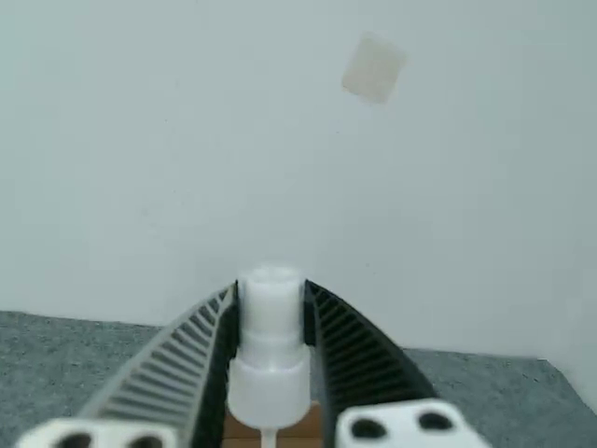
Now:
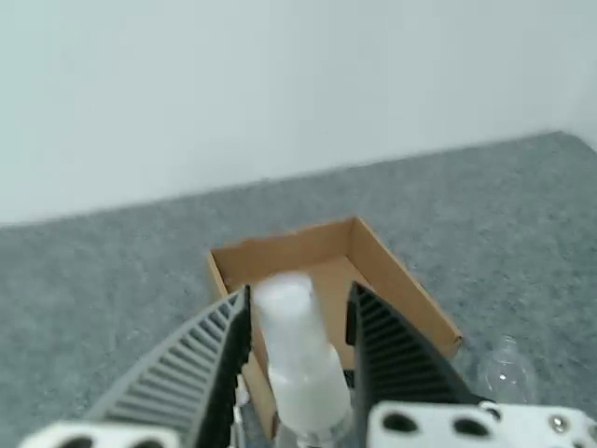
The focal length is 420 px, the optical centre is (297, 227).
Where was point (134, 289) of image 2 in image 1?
hidden
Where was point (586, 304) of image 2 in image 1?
out of view
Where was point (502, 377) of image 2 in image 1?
out of view
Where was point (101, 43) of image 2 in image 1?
[182, 192]
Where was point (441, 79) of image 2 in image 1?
[448, 288]
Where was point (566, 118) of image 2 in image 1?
[553, 348]
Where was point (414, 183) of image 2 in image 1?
hidden
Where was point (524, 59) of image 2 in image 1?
[522, 290]
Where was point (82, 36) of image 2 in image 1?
[169, 184]
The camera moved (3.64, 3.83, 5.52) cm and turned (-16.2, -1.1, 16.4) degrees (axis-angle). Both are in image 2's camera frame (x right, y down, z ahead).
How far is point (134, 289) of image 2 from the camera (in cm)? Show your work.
In image 1: hidden, so can't triangulate
Estimated depth ≈ 36.3 cm
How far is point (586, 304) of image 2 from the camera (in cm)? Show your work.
In image 1: out of view, so can't triangulate
Estimated depth ≈ 35.6 cm
